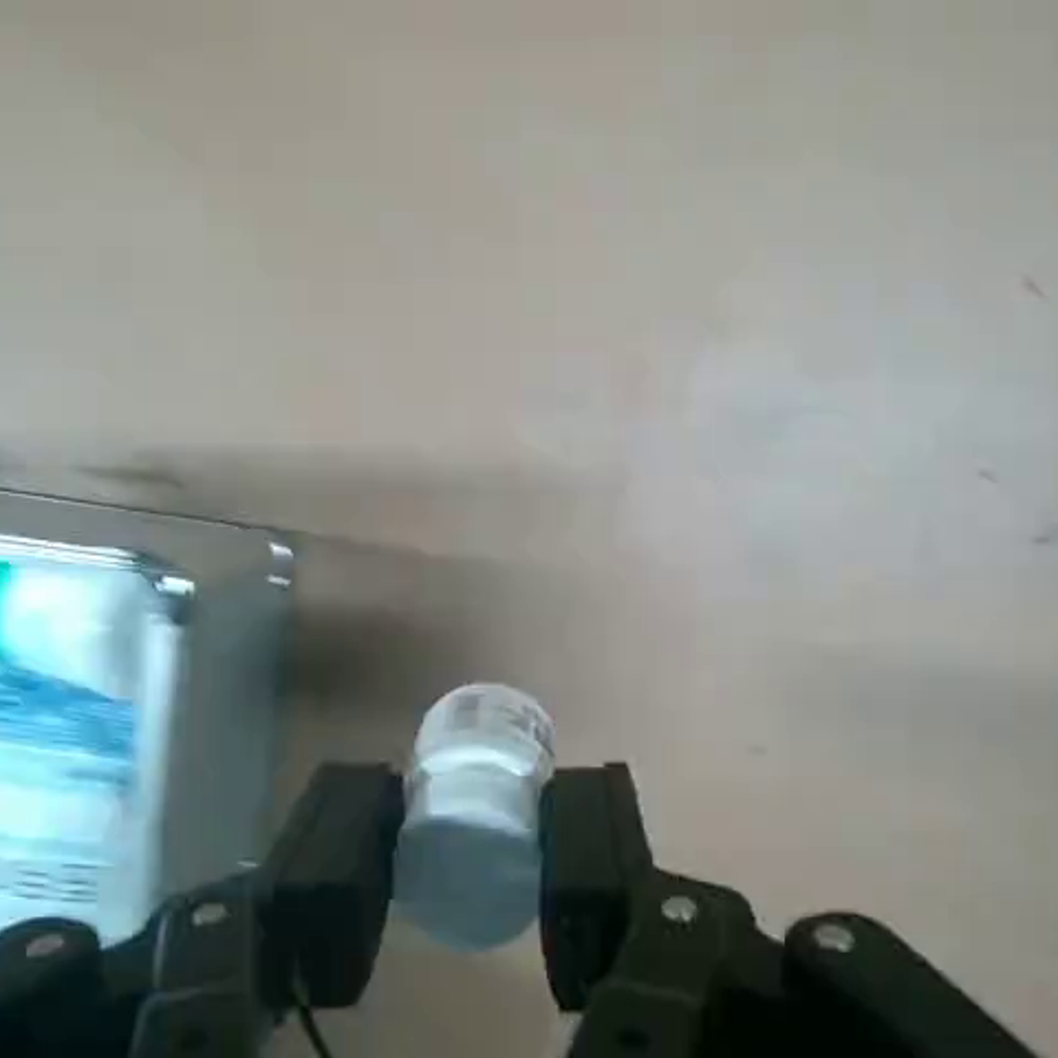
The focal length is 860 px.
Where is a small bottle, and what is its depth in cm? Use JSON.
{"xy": [472, 821], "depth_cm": 12.6}
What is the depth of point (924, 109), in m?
0.34
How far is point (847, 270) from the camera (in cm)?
34.7
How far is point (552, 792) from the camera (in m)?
0.13
